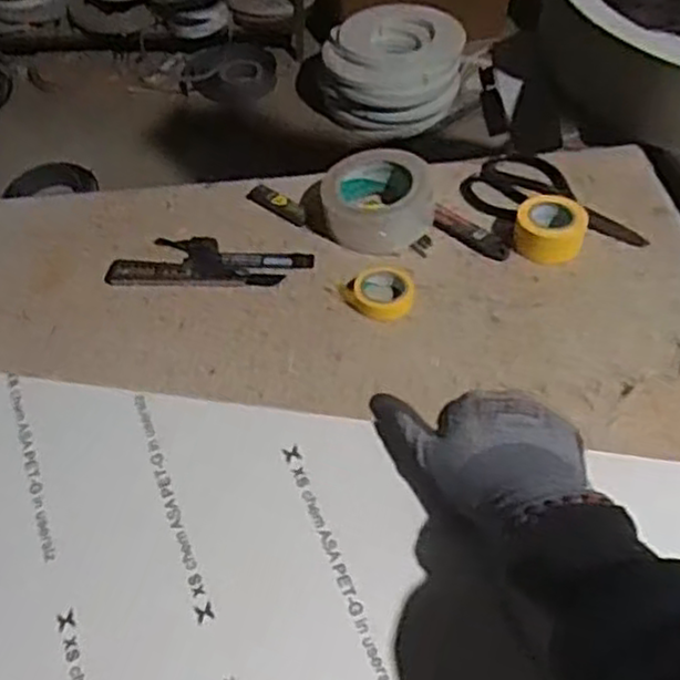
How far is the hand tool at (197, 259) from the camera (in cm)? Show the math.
Edges: (112, 261), (315, 264)
True span across the view ≈ 21.2 cm
Span in pixels = √((315 − 112)² + (264 − 261)²) = 203 px
Focal length ≈ 790 px
Distance = focal length × true span / span in pixels = 790 × 21.2 / 203 = 82.5 cm
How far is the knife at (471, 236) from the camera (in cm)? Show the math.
Edges: (433, 214), (509, 255)
True span across the view ≈ 8.9 cm
Span in pixels = √((509 − 433)² + (255 − 214)²) = 86 px
Distance = focal length × true span / span in pixels = 790 × 8.9 / 86 = 81.8 cm
